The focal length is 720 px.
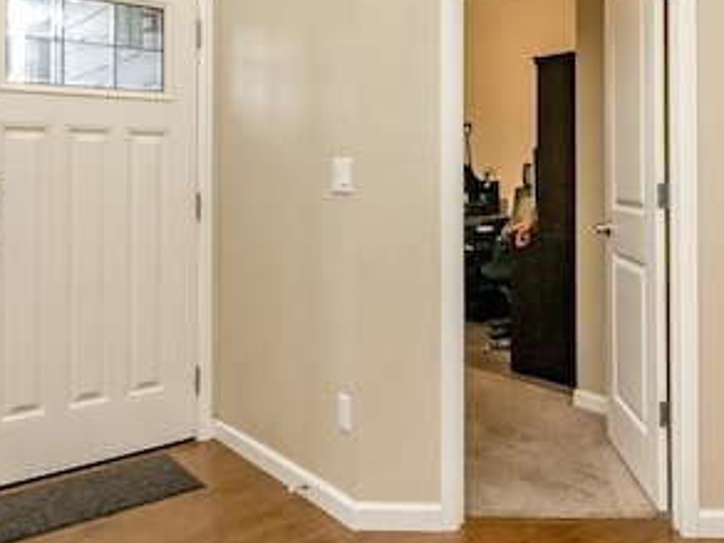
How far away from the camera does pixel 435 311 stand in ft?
7.98

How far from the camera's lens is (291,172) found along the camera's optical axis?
285cm

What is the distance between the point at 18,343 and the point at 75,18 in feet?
4.24

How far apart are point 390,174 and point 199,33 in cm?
137

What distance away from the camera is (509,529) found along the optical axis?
248 cm

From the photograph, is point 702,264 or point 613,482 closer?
point 702,264

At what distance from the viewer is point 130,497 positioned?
296 centimetres

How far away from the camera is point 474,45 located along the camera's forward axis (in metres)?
6.10

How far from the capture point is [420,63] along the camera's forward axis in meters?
2.33

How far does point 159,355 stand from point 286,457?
0.76m

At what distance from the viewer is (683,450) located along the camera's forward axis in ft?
7.60

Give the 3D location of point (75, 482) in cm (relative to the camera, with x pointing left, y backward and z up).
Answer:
(106, -311, -78)

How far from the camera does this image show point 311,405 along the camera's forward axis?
111 inches

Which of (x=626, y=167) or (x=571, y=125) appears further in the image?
(x=571, y=125)

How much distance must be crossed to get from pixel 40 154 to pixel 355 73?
1.36 metres

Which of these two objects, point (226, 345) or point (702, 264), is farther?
point (226, 345)

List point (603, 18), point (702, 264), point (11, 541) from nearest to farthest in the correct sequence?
point (702, 264) < point (11, 541) < point (603, 18)

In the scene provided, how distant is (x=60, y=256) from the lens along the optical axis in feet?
10.2

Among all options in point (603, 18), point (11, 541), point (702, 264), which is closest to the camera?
point (702, 264)

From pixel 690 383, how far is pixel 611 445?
0.93m

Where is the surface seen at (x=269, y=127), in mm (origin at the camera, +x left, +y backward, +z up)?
(364, -2975, 598)

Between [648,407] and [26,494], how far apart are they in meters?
2.32

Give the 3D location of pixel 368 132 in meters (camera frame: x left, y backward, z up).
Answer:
(-0.03, -2.41, 0.48)
